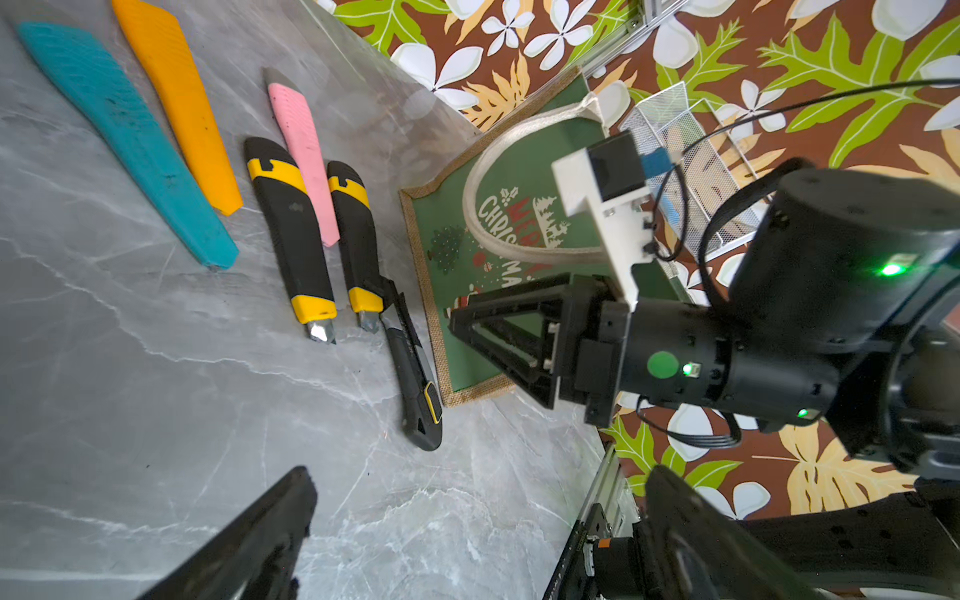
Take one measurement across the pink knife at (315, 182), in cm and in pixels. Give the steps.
True size ~ 16.3 cm
Opposite edges: (278, 71), (335, 243)
Apparent size = sqrt((335 - 278)**2 + (243 - 71)**2) = 181 px
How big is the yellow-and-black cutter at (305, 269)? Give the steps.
True size ~ 15.9 cm
Opposite edges: (264, 138), (329, 342)
Apparent size = sqrt((329 - 264)**2 + (342 - 138)**2) = 214 px
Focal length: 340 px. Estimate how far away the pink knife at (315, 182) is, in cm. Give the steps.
Distance = focal length * true size / apparent size = 340 * 16.3 / 181 = 30.6 cm
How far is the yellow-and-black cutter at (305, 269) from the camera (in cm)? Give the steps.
Distance = focal length * true size / apparent size = 340 * 15.9 / 214 = 25.3 cm
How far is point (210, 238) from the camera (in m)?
0.21
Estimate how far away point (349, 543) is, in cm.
22.5
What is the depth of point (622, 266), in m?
0.19
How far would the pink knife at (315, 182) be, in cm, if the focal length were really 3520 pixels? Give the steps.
Distance = focal length * true size / apparent size = 3520 * 16.3 / 181 = 317.0 cm
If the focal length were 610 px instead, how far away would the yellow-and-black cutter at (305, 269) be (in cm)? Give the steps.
Distance = focal length * true size / apparent size = 610 * 15.9 / 214 = 45.3 cm
